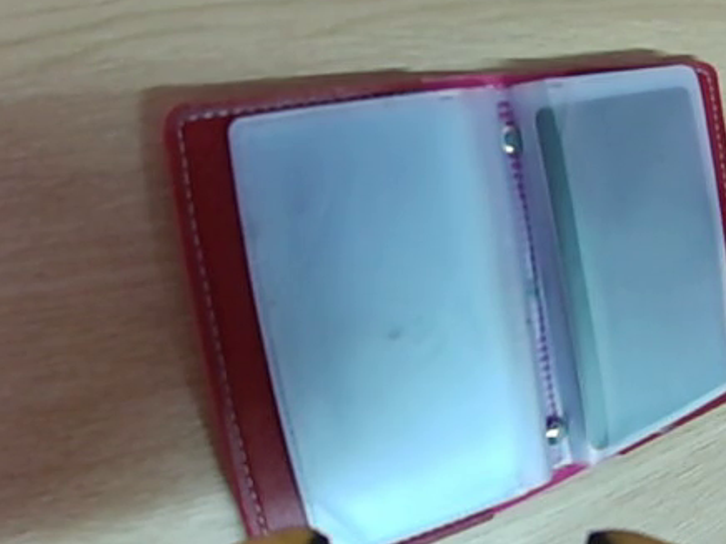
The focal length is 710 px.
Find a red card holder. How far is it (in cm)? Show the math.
Position in the image: (533, 227)
Endpoints: (500, 72), (560, 480)
Apparent size = sqrt((560 - 500)**2 + (480 - 72)**2) = 412 px
Real size ~ 10.2 cm
Distance = focal length * real size / apparent size = 710 * 10.2 / 412 = 17.6 cm
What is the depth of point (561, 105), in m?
0.164
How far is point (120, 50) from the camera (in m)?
0.127
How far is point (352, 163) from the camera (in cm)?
14.0
